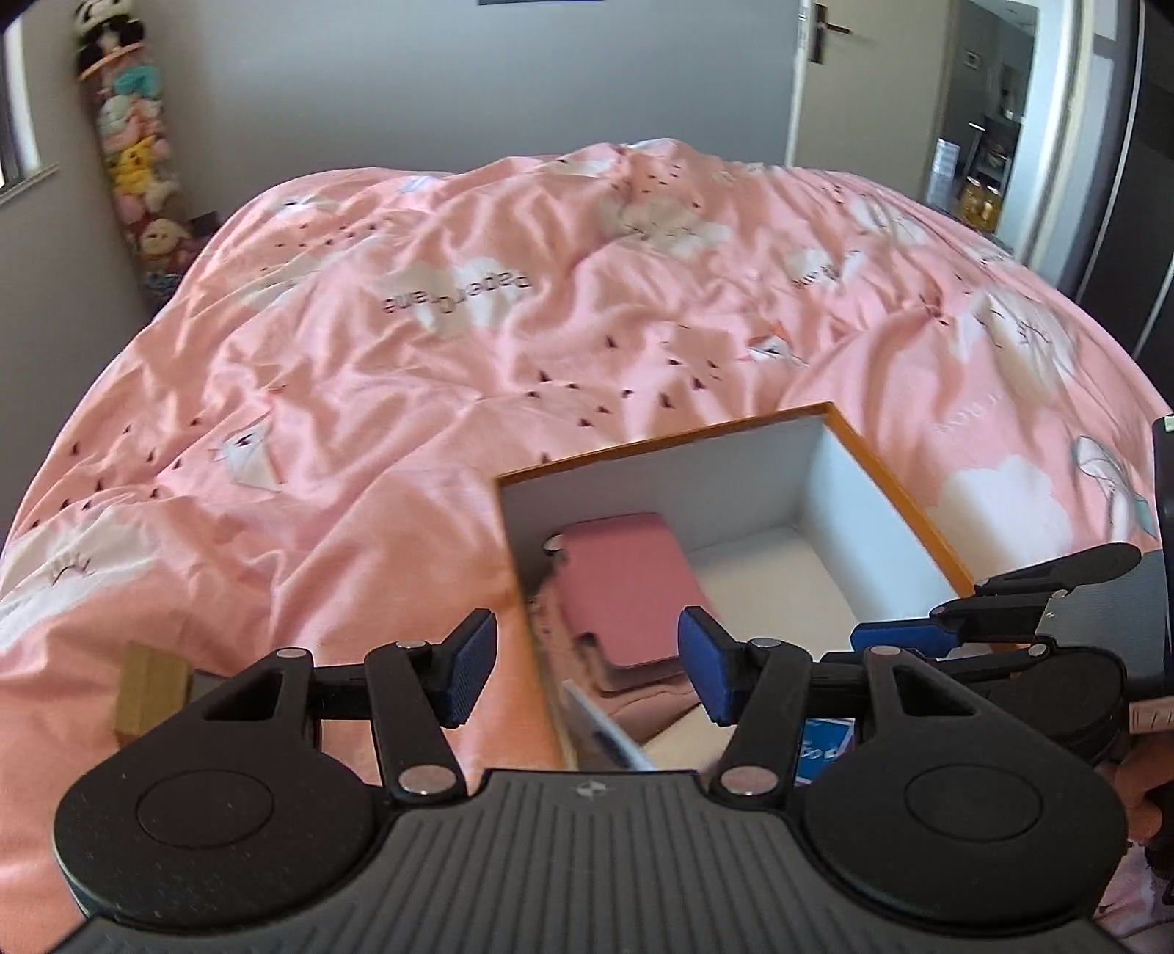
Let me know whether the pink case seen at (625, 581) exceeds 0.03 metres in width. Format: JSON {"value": true}
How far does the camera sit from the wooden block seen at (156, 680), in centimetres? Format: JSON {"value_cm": 22.1}
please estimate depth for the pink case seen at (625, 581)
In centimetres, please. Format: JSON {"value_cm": 30.2}
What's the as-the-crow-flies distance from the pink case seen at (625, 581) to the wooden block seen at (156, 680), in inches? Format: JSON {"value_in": 11.0}
